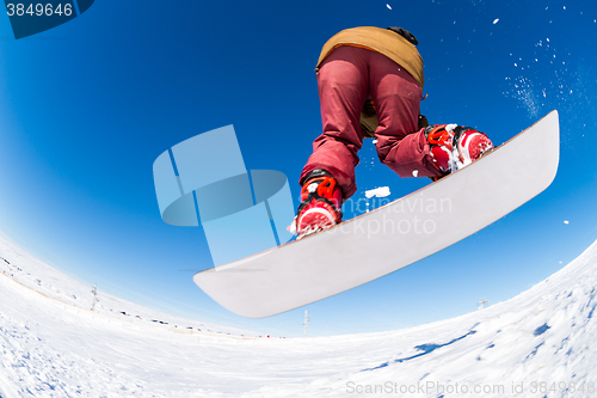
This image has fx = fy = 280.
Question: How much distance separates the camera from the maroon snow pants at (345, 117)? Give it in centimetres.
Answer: 127.0 cm

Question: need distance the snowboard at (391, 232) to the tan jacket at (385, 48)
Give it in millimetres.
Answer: 903 mm

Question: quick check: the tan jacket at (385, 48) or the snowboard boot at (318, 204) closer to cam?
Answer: the snowboard boot

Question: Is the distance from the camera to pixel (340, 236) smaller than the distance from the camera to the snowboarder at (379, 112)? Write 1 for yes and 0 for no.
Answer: 1

